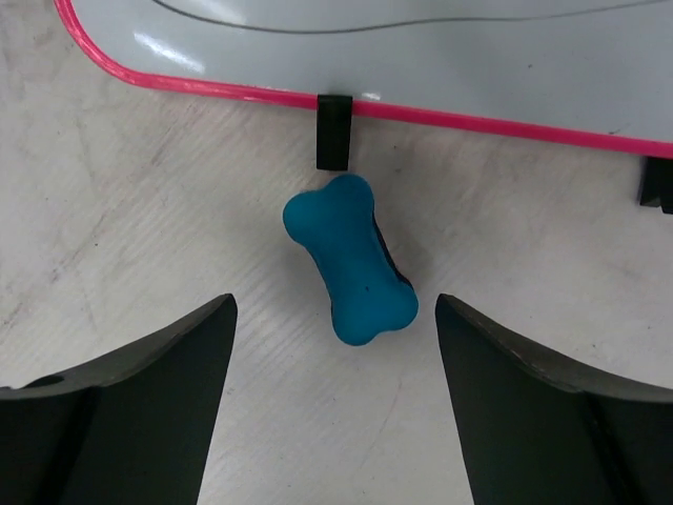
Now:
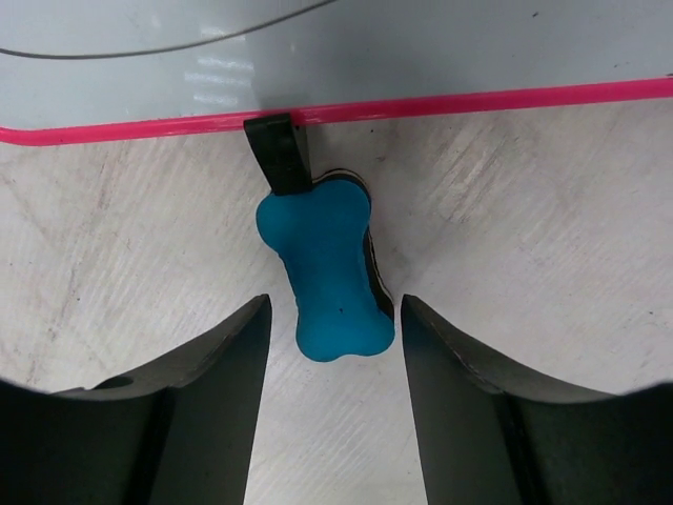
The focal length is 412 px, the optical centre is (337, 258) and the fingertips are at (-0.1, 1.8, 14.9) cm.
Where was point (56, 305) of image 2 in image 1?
[71, 247]
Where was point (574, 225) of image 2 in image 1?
[538, 255]
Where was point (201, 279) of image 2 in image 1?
[219, 246]
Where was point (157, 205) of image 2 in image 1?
[203, 171]
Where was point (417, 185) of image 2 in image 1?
[422, 198]
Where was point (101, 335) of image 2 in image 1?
[103, 285]
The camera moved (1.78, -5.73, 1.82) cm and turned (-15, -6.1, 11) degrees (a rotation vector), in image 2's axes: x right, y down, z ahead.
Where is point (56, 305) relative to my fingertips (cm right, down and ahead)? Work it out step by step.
Same point in image 1: (71, 247)
Lens distortion: small
With the camera's turn undone = (71, 247) rotated by (15, 6.1, -11) degrees = (116, 187)
Disparity in y = 187 - 305 = -118 px
Pixels from centre = 187 - 258 = -71 px
Depth = (focal length · move down - pixels from centre · move ahead) / disparity = (412 · (-5.73) - (-71) · 1.82) / (-118) = (-2360.76 - (-129.22)) / (-118) = -2231.54 / (-118) = 18.9 cm
Right of the camera ≈ -13.1 cm
Down from the camera ≈ 2.2 cm
From the fingertips = (right, down, depth) - fingertips = (-13.1, 2.2, 18.9) - (-0.1, 1.8, 14.9) = (-13.0, 0.4, 4.0) cm
Between the fingers? no
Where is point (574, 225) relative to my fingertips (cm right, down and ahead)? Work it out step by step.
Same point in image 1: (538, 255)
Lens distortion: small
With the camera's turn undone = (538, 255) rotated by (15, 6.1, -11) degrees = (592, 93)
Disparity in y = 93 - 225 = -132 px
Pixels from centre = 93 - 258 = -165 px
Depth = (focal length · move down - pixels from centre · move ahead) / disparity = (412 · (-5.73) - (-165) · 1.82) / (-132) = (-2360.76 - (-300.3)) / (-132) = -2060.46 / (-132) = 15.6 cm
Right of the camera = (x - centre x) · depth / focal length = (574 - 337) · 15.6 / 412 = 9.0 cm
Down from the camera = (y - centre y) · depth / focal length = (225 - 258) · 15.6 / 412 = -1.2 cm
From the fingertips = (right, down, depth) - fingertips = (9.0, -1.2, 15.6) - (-0.1, 1.8, 14.9) = (9.1, -3.0, 0.7) cm
Between the fingers? no
